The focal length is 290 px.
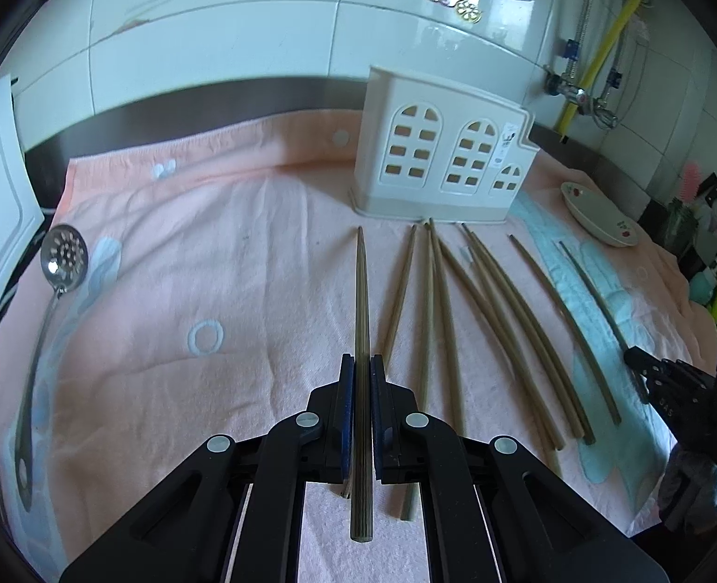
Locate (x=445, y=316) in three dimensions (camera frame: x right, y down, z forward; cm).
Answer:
(6.4, 1.9, 20.3)

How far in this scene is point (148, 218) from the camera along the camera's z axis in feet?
0.75

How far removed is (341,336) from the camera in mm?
183

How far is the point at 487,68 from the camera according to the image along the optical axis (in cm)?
30.2

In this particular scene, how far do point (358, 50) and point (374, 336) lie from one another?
34.0cm

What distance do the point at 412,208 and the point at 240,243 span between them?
0.17m

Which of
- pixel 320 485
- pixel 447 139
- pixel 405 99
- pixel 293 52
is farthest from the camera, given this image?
pixel 293 52

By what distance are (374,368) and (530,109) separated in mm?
528

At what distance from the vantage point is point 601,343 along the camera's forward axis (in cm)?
20.9

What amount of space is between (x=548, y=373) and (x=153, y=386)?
0.28 m

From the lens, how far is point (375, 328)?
191 mm

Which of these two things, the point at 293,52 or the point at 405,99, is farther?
the point at 293,52

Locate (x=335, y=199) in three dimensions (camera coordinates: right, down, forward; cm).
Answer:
(-2.4, -9.6, 28.7)

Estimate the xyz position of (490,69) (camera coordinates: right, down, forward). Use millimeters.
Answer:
(198, -337, 303)

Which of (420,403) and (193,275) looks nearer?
(420,403)

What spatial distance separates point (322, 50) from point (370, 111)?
0.508ft

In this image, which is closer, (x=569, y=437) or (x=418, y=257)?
(x=569, y=437)

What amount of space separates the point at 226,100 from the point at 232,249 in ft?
0.65

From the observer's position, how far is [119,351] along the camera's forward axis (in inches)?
5.63

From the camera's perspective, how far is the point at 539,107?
361 mm

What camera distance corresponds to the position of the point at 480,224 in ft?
0.99

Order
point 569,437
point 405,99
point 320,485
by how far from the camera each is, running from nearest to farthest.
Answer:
point 320,485 → point 569,437 → point 405,99

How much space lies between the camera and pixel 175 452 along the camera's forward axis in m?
0.12
